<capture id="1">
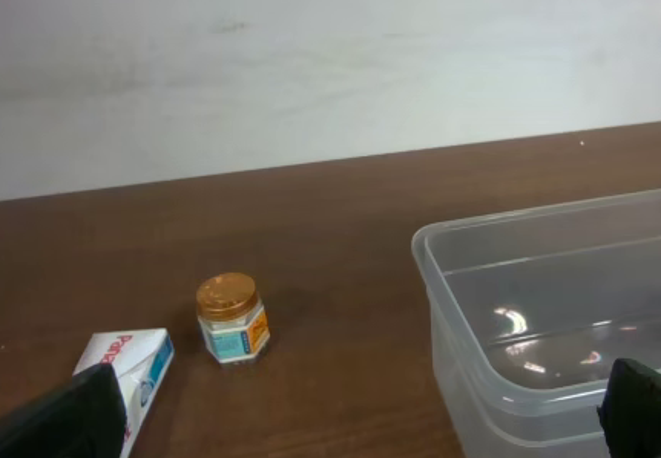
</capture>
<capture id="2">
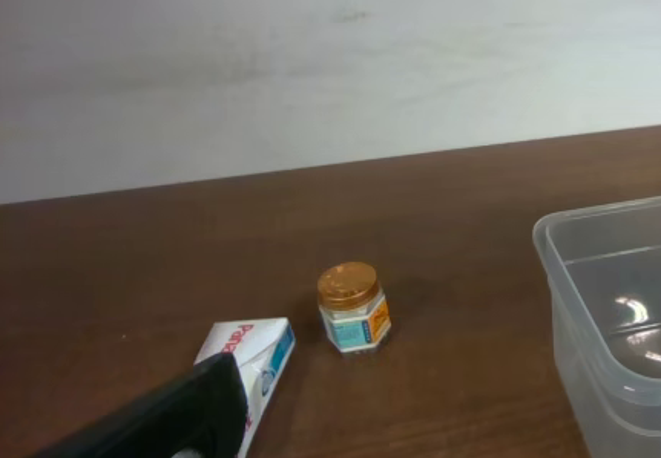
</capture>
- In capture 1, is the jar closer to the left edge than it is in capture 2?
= yes
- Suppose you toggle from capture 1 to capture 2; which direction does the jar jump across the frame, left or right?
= right
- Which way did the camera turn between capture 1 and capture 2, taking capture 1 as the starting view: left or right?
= left
